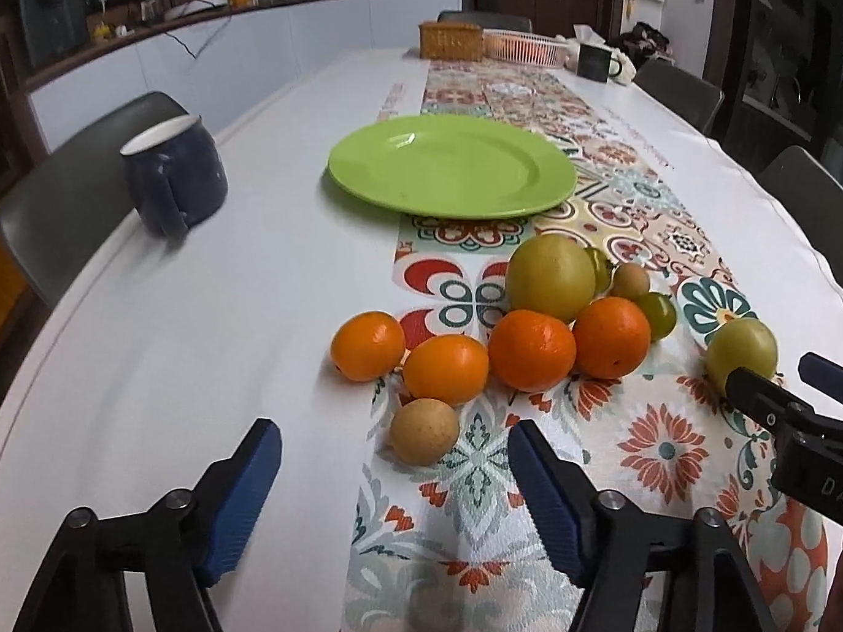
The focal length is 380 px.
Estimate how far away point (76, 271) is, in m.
0.285
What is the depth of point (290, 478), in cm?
15.1
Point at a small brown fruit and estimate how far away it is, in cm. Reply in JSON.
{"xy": [424, 431], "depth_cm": 13.9}
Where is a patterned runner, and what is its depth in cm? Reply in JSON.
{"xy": [478, 528], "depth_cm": 13.3}
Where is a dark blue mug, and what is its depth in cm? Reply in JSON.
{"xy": [173, 179], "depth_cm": 24.7}
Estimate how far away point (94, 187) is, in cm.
31.6
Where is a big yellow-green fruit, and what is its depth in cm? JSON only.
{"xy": [550, 276], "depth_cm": 16.9}
